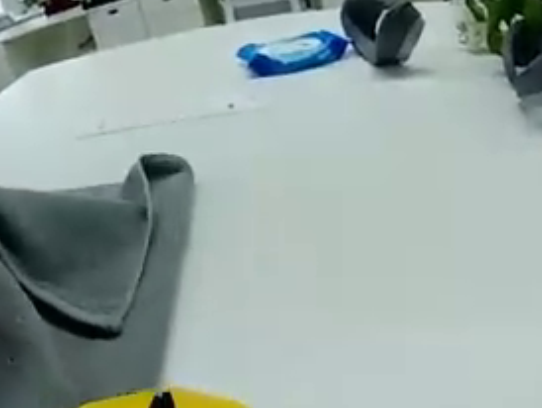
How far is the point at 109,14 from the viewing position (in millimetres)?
2581

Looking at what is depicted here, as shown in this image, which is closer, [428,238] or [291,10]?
[428,238]

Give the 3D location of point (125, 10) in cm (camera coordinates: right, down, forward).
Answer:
(-93.9, -136.0, 257.0)

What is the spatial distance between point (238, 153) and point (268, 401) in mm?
291

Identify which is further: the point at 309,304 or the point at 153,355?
the point at 309,304

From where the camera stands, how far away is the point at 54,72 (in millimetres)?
1009

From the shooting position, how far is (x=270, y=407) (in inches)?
8.51

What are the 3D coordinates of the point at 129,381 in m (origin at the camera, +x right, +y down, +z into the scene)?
(-0.082, 0.110, 0.231)

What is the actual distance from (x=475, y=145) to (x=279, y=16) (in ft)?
2.530

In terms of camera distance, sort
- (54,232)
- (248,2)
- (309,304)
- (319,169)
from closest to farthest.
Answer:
1. (309,304)
2. (54,232)
3. (319,169)
4. (248,2)

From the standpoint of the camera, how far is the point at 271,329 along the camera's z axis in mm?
261

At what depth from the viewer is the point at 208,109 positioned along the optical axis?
0.570 meters

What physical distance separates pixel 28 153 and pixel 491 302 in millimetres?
615

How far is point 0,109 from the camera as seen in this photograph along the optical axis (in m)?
0.809

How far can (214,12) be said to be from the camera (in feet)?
8.976

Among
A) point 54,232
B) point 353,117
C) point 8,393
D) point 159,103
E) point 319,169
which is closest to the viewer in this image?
point 8,393

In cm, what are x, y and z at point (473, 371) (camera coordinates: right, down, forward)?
(12.8, 9.5, 21.6)

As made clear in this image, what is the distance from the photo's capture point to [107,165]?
47.8cm

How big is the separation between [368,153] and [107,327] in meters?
0.299

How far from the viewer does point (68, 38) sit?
3.514 m

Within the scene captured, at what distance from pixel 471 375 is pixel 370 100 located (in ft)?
1.266

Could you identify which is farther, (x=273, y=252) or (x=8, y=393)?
(x=273, y=252)

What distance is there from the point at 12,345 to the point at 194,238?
0.171 m
